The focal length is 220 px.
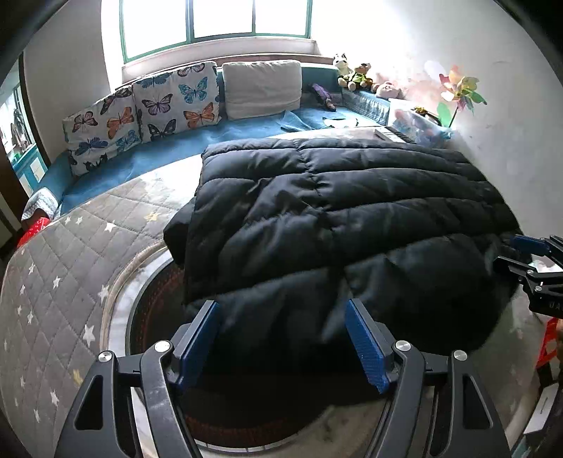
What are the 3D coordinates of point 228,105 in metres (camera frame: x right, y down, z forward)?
(-0.400, -1.071, 1.432)

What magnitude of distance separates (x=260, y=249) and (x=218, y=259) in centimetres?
3.1

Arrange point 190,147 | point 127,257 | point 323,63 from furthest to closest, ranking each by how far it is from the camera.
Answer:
point 323,63 → point 190,147 → point 127,257

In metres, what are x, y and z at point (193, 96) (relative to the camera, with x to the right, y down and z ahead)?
(-0.643, -1.082, 1.256)

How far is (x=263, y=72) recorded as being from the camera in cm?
134.1

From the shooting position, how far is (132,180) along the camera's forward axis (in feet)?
1.361

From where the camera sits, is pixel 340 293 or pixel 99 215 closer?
pixel 340 293

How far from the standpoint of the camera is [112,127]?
3.550ft

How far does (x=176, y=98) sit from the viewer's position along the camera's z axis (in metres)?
1.206

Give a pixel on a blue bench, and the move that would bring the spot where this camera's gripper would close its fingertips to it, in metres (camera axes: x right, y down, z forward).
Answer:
(169, 151), offset (-0.684, -0.597, 1.009)

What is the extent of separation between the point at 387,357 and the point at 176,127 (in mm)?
1750

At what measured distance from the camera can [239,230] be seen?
16.1 cm

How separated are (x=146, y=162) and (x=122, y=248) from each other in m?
1.070

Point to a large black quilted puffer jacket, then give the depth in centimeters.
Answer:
(334, 211), 17.7 centimeters

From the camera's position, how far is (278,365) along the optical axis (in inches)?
4.72

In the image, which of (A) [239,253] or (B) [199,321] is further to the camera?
(A) [239,253]

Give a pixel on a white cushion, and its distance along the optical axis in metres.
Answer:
[262,88], 1.428 metres

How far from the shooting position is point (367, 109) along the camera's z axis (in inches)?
60.78

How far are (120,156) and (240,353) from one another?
166.5 centimetres

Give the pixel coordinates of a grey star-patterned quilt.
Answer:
[70,282]

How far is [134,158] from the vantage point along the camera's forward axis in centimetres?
111.7
